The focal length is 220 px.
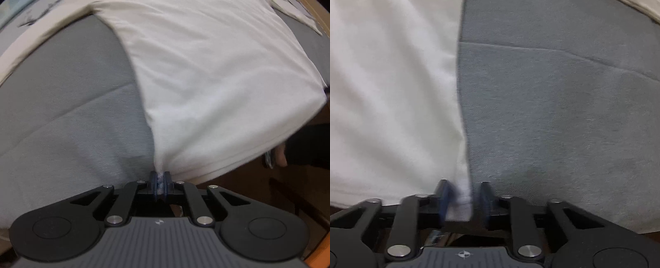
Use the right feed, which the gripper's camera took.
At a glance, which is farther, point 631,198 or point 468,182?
point 631,198

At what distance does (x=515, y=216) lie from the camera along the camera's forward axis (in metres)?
0.08

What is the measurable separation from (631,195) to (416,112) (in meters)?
0.23

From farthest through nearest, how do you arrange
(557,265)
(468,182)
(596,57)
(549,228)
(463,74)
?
(596,57) > (463,74) > (468,182) > (549,228) > (557,265)

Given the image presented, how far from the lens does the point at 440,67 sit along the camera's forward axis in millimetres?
190

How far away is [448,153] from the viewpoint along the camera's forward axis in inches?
7.00

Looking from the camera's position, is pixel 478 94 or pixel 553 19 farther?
pixel 553 19

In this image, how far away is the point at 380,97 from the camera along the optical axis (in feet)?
0.59

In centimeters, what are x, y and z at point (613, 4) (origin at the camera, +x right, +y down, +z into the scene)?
(17.9, -18.2, 24.7)

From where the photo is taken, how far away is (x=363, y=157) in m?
0.17

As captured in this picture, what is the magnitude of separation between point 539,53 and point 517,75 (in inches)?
1.41

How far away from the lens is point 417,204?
0.09 metres

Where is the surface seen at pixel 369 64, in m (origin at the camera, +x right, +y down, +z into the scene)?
(-0.119, -0.068, 0.183)

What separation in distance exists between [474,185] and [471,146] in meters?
0.03

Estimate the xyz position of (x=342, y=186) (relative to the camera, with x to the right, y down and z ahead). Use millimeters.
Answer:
(-134, 48, 160)

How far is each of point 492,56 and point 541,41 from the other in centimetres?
5.7

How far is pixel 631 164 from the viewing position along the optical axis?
206 millimetres

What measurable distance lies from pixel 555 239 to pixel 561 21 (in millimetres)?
231

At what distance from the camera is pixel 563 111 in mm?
203

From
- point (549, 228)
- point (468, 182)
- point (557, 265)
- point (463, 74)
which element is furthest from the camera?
point (463, 74)

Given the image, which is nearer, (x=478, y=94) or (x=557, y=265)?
(x=557, y=265)

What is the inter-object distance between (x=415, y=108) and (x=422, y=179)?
61mm

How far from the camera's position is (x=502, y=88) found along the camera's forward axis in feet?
0.65
